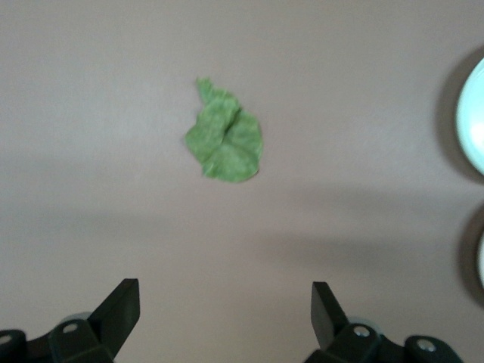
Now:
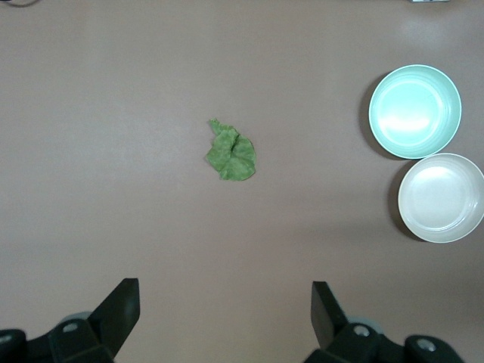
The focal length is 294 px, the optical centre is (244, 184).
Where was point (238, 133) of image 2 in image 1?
[240, 106]
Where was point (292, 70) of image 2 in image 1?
[341, 16]
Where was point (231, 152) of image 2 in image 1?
[225, 135]
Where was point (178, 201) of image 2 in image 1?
[133, 200]
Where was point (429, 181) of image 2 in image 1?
out of view
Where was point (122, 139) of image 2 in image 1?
[58, 92]
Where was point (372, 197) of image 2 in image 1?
[435, 237]
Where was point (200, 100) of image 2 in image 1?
[186, 45]
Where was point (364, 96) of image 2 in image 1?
[452, 74]
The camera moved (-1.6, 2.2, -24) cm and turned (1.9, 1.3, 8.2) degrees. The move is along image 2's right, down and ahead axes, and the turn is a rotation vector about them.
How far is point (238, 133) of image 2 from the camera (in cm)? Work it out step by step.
Same point in image 1: (240, 106)
Lens distortion: small
Without the rotation = (240, 106) rotated by (-1.9, -1.3, -8.2) degrees = (223, 118)
Disparity in x = 223 - 238 = -15 px
Pixels from centre = 223 - 244 = -21 px
Depth = (focal length × move right - pixels from centre × move ahead) / disparity = (294 × (-1.6) - (-21) × (-24)) / (-15) = (-470.4 - 504) / (-15) = -974.4 / (-15) = 65.0 cm
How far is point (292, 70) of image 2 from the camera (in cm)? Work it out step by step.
Same point in image 1: (341, 16)
Lens distortion: small
Without the rotation = (341, 16) rotated by (-1.9, -1.3, -8.2) degrees = (308, 18)
Disparity in y = 18 - 70 = -52 px
Pixels from centre = 18 - 184 = -166 px
Depth = (focal length × move down - pixels from centre × move ahead) / disparity = (294 × 2.2 - (-166) × (-24)) / (-52) = (646.8 - 3984) / (-52) = -3337.2 / (-52) = 64.2 cm
